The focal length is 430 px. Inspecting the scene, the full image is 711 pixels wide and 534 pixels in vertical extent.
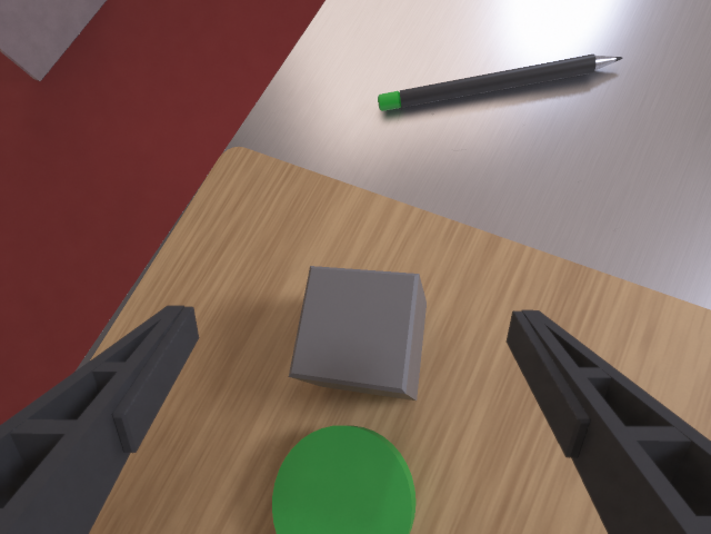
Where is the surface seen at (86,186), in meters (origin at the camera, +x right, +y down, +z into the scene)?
(-0.889, -0.266, 1.435)

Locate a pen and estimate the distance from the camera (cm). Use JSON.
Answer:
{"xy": [494, 81], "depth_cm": 21.3}

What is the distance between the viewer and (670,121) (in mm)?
194

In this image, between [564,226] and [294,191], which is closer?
[564,226]

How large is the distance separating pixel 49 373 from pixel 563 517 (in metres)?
1.430

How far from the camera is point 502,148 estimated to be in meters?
0.208

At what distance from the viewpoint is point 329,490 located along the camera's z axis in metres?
0.158

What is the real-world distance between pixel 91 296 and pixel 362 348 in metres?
1.372

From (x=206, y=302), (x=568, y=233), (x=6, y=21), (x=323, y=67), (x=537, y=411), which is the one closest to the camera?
(x=537, y=411)

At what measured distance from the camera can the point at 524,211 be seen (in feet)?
0.640

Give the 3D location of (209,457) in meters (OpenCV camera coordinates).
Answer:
(-0.063, 0.082, 0.188)

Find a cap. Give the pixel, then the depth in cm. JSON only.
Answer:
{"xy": [343, 485], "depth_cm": 15.8}

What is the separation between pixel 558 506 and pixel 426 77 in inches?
8.07

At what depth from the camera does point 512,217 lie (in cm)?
19.5

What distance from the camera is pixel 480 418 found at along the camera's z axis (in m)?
0.169

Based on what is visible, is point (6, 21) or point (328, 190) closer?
point (328, 190)

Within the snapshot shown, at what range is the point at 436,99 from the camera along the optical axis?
22.2cm

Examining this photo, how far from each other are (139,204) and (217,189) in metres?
1.280

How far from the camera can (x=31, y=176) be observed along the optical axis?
1510 mm

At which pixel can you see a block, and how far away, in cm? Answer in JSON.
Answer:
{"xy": [361, 332], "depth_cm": 14.9}
